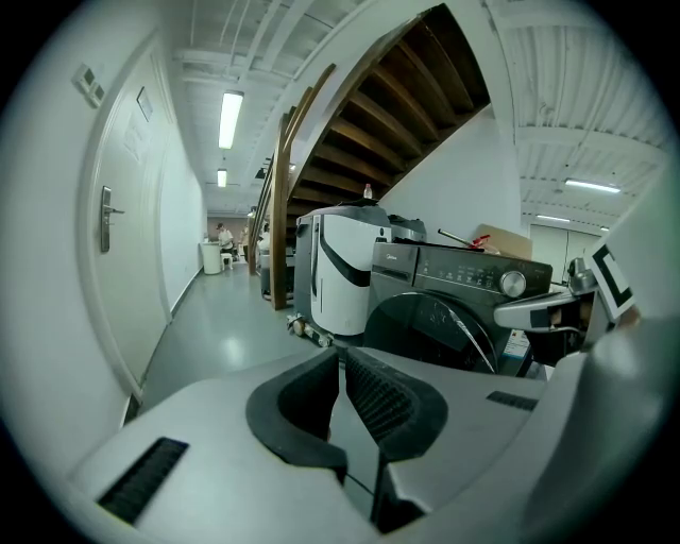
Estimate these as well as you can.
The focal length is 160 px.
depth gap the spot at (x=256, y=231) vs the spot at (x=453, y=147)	158 centimetres.
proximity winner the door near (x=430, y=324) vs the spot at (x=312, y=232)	The door near (x=430, y=324).
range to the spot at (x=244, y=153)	271 centimetres.
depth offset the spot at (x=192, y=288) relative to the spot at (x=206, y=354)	138 centimetres.
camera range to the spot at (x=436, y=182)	171 centimetres.
